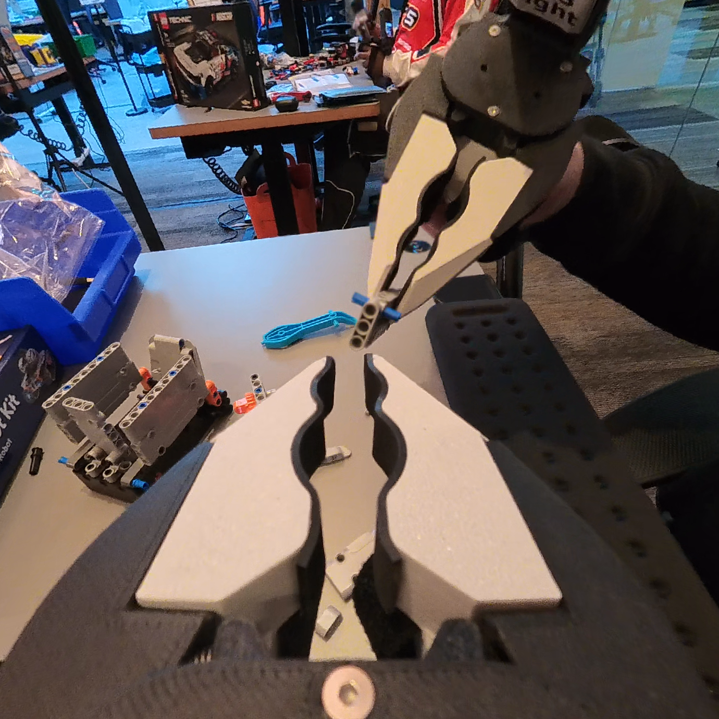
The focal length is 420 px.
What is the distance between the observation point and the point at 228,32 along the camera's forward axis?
4.542 feet

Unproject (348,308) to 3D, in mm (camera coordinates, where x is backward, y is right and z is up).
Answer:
(-461, -13, 50)

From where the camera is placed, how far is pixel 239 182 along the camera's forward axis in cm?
210.4

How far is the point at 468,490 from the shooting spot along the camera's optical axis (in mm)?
80

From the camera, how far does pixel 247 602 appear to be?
60 millimetres

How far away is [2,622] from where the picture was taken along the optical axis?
0.762ft

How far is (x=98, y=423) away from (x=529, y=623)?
27.9cm

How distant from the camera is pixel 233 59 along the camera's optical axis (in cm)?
143.3

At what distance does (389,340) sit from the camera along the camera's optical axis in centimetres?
41.2

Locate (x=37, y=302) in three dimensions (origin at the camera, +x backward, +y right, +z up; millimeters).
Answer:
(-369, -281, 45)

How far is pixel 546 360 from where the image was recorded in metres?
0.346

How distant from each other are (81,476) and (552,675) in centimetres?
32.8

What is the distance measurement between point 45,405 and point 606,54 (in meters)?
4.485

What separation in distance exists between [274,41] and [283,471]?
6.460 meters

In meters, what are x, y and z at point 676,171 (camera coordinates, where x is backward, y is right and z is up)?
(-0.311, 0.218, 0.126)

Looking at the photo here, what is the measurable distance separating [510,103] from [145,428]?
0.277 m

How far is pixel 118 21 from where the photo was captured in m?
4.889
